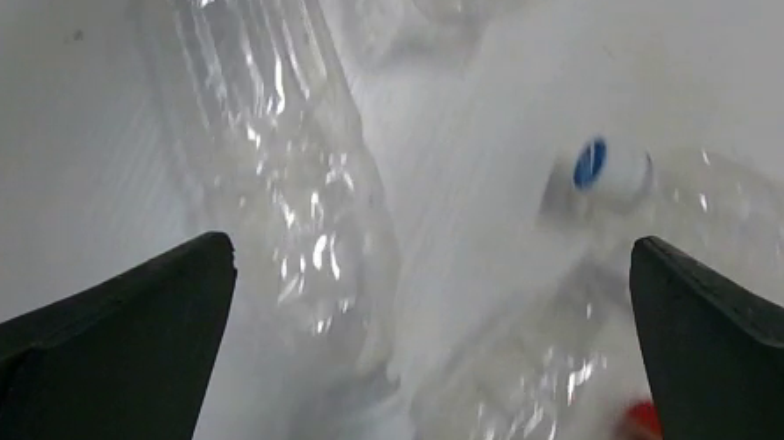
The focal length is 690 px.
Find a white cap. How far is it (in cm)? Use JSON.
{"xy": [609, 176], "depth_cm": 30.5}
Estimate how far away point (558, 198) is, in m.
0.344
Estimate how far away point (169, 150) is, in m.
0.281
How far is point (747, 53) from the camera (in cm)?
40.4
